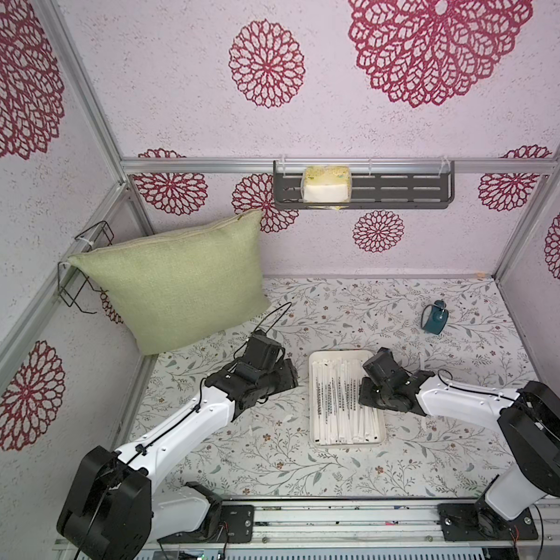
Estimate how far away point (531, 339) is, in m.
1.12
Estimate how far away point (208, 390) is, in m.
0.58
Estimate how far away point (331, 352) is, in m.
1.04
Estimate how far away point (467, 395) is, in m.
0.56
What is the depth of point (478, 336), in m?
1.08
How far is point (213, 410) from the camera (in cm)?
54.3
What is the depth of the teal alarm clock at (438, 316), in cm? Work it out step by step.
Edge pixels: (432, 332), (443, 300)
Physical size ~ 10.3 cm
Size in pixels = sqrt((443 - 432)**2 + (332 - 300)**2) = 34 px
Focal length ~ 350 px
Distance from the camera = focal length * physical size / size in pixels = 350 * 10.3 / 34 = 106.0 cm
